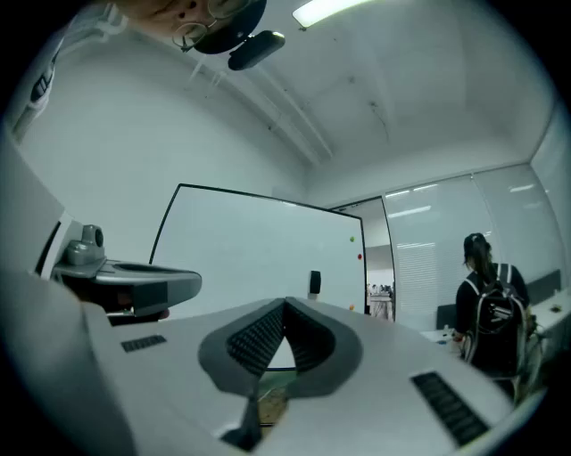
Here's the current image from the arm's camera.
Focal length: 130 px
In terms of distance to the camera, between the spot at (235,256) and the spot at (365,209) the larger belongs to the spot at (365,209).
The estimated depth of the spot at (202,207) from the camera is 624 mm.
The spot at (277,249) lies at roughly 652 mm from the camera.
